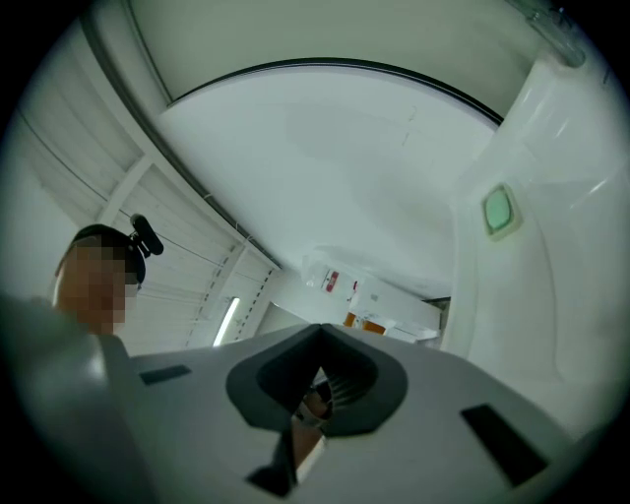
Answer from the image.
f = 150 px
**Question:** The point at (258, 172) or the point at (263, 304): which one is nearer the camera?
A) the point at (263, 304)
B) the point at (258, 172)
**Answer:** B

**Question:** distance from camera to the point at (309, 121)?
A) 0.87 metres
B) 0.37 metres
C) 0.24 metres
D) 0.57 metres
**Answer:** B

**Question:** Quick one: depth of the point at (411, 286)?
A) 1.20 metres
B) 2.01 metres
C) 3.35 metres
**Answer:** A

